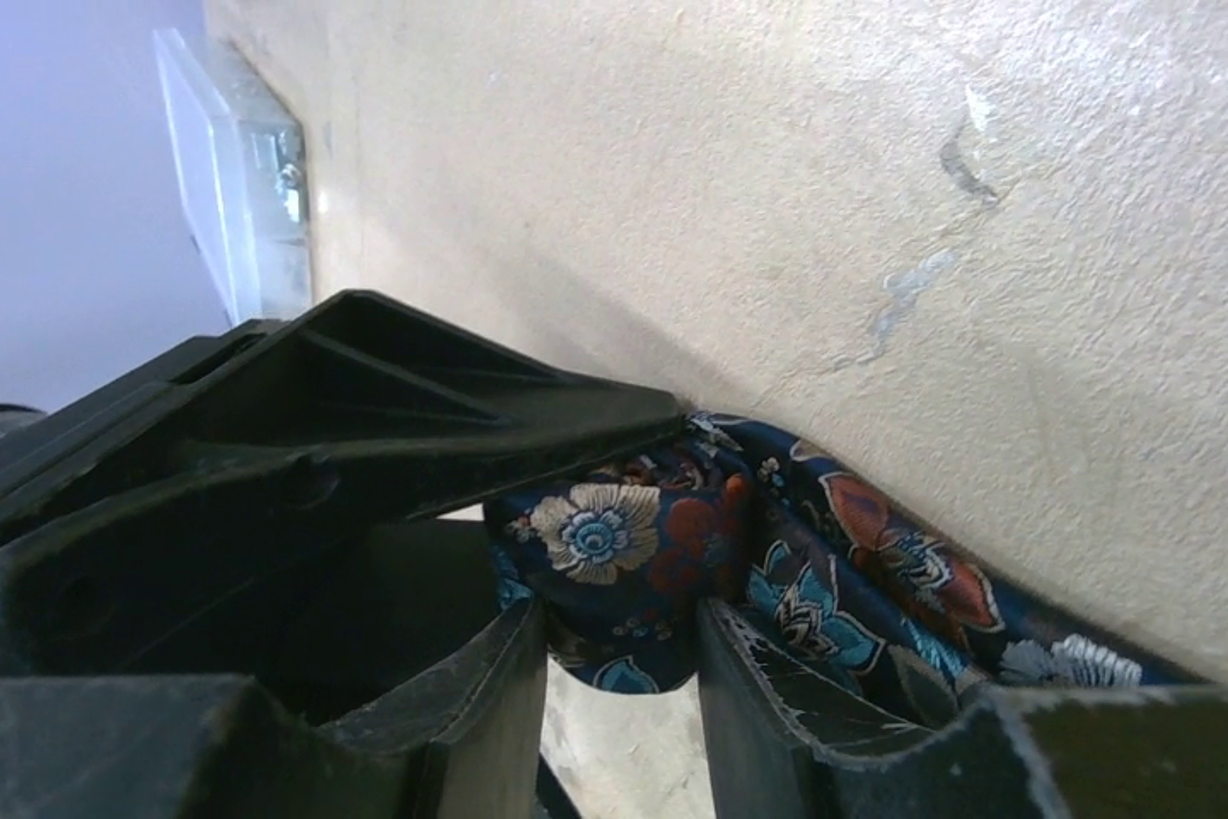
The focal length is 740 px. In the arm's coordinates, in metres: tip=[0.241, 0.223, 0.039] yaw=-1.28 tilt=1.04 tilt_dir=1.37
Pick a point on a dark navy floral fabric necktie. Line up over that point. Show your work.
Dark navy floral fabric necktie: at (597, 533)
Where the gripper would land: (748, 554)
Offset right in the picture ≈ 0.000 m
Offset up in the picture ≈ 0.017 m
Picture right, in the arm's axes = (cos(yaw), sin(yaw)) = (cos(-1.28), sin(-1.28)) = (0.287, -0.958)
Picture up, in the arm's axes = (-sin(yaw), cos(yaw)) = (0.958, 0.287)
Move = offset right × picture right + offset up × picture up = 0.000 × (0.287, -0.958) + 0.017 × (0.958, 0.287) = (0.016, 0.005) m
Goal = tip + move = (0.241, 0.223) + (0.016, 0.005) = (0.257, 0.228) m
Length of the move = √(0.016² + 0.005²) = 0.017 m
Lined up before the move (within 0.02 m)? 0.017 < 0.02, so yes
